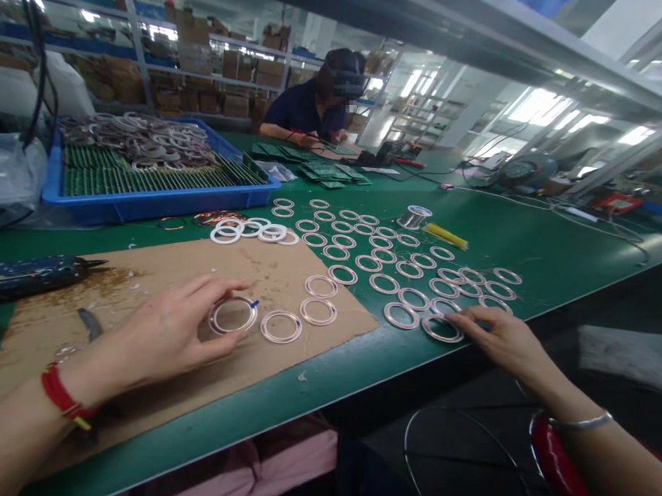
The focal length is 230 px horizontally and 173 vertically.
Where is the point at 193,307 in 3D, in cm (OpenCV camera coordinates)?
(-11.1, 6.4, 17.5)

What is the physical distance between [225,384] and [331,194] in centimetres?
59.8

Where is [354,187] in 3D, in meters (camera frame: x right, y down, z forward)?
(0.071, -0.255, 0.757)

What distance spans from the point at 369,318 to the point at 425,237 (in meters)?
0.34

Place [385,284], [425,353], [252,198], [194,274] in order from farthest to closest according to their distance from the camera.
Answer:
[252,198], [385,284], [425,353], [194,274]

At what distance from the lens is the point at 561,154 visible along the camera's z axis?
1555mm

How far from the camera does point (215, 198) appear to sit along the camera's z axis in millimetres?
414

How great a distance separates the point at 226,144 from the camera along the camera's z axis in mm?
593

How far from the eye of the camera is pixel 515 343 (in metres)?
0.32

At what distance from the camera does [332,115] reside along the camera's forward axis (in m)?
1.19

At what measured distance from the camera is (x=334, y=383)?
0.26 meters

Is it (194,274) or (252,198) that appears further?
(252,198)

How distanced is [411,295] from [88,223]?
546 mm

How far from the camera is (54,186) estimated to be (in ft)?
0.90

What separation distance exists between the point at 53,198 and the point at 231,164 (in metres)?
0.32

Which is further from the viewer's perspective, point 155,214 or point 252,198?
point 252,198

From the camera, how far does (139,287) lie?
265 mm

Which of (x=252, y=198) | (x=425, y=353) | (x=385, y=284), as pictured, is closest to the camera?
(x=425, y=353)

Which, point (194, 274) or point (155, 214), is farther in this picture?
point (155, 214)

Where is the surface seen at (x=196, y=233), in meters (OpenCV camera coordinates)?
(-0.240, -0.034, 0.383)

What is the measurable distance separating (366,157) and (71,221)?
0.98 meters

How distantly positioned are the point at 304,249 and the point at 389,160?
90.8 centimetres

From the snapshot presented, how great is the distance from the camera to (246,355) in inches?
9.69
